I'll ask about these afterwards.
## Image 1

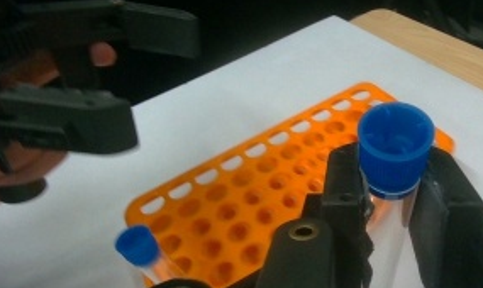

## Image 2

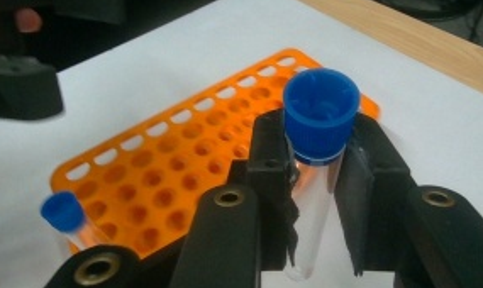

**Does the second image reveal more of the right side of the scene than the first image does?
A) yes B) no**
A

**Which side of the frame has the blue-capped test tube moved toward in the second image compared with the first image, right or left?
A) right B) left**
B

